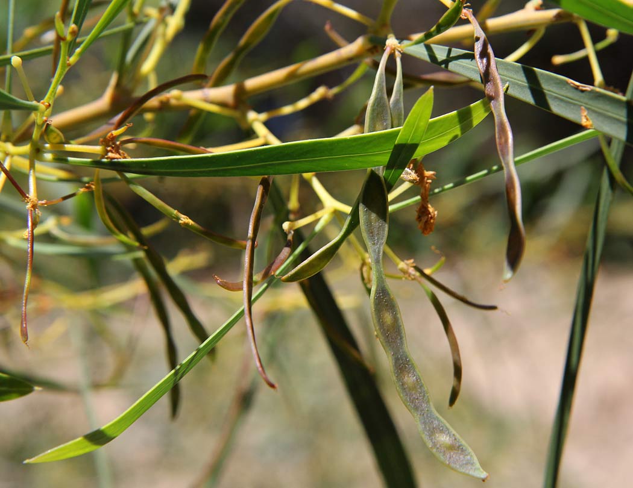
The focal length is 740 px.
Query: I want to know how far the dried flower remnant seen at (425,206) is from the camera. Use inches. Just the number.
Result: 7.0
Query: The dried flower remnant seen at (425,206): how long (inches)? Just the number.
Result: 0.7
Query: Camera distance of the twisted seed pod seen at (396,339) (inches)? Just the number.
Result: 6.4
Query: What's the physical length of the narrow leaf seen at (296,153) (inches)? Just the number.
Result: 3.9
Query: Estimate how far from the lens the narrow leaf seen at (296,153) is. Use inches. Just the number.
Result: 6.4
